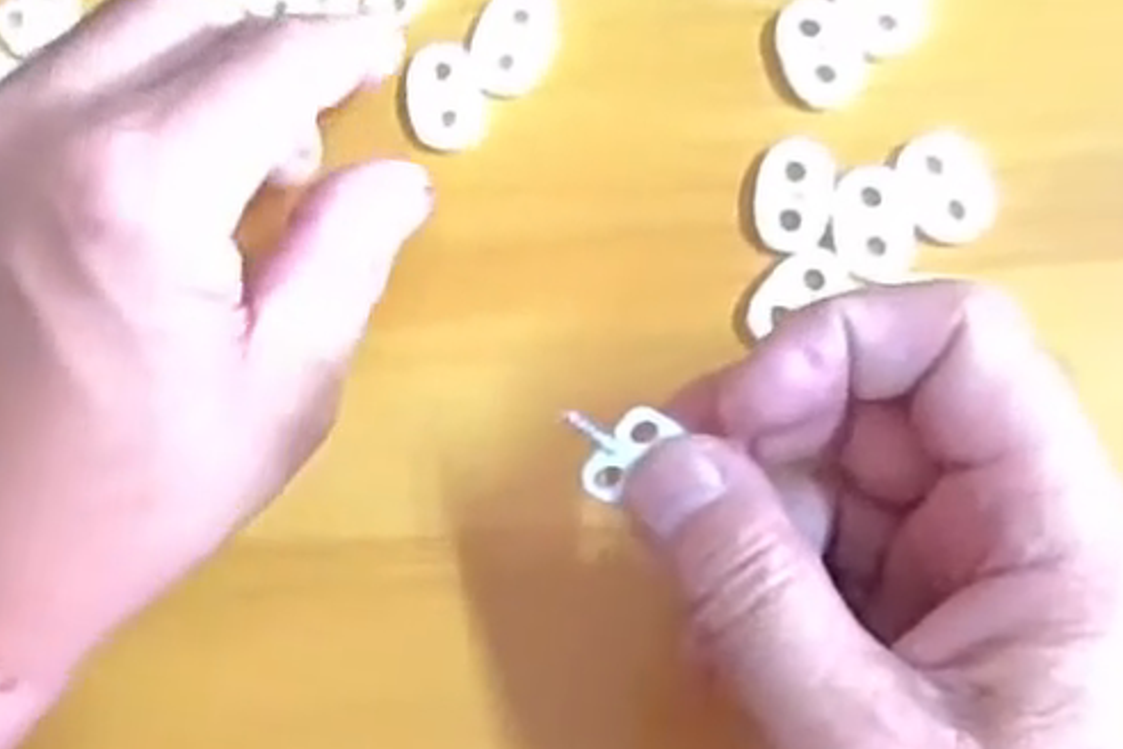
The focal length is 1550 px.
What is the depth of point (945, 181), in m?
0.314
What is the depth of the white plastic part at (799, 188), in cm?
32.1
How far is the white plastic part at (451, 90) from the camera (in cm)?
33.2
